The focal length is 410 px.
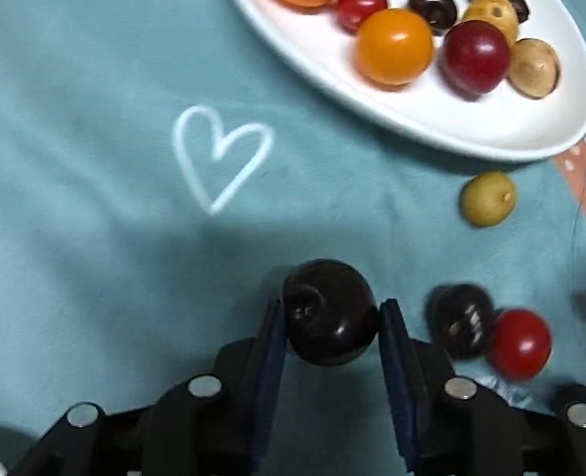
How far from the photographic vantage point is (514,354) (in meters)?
0.149

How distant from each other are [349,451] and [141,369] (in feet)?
0.278

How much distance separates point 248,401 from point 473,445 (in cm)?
4.5

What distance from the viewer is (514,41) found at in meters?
0.199

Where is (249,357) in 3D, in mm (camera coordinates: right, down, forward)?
(-11, 29, 98)

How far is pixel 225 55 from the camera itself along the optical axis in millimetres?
185

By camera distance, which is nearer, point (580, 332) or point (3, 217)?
point (3, 217)

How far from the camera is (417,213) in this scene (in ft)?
0.593

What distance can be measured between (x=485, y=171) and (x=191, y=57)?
16.0 cm

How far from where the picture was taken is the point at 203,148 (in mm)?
169

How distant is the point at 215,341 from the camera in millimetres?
148

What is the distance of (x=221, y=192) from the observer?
0.542ft

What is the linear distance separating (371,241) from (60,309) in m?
0.130

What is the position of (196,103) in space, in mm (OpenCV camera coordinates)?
(-44, -60, 175)

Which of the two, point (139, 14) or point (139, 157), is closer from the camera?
point (139, 157)

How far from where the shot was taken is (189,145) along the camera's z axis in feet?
0.552

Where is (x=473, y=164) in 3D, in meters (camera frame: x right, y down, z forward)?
(0.093, -0.037, 0.195)

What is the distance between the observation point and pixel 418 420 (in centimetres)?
7.4

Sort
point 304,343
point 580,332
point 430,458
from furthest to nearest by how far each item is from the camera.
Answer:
point 580,332 > point 304,343 > point 430,458

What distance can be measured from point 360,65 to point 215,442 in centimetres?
16.9

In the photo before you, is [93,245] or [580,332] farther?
[580,332]

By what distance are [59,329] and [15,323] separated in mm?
20

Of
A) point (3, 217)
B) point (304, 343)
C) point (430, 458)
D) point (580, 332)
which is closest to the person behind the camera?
point (430, 458)
